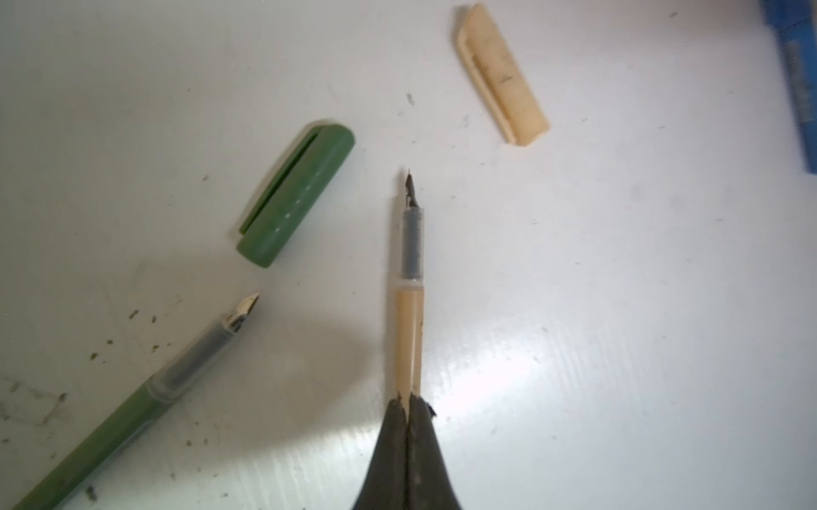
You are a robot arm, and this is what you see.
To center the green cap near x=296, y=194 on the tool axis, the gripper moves 39 millimetres left and 59 millimetres up.
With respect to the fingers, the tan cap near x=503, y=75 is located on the right.
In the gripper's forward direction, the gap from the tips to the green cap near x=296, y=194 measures 41 millimetres.
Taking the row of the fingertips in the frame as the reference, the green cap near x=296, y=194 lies above it.
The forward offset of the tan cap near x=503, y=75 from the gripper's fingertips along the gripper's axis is 76 millimetres.
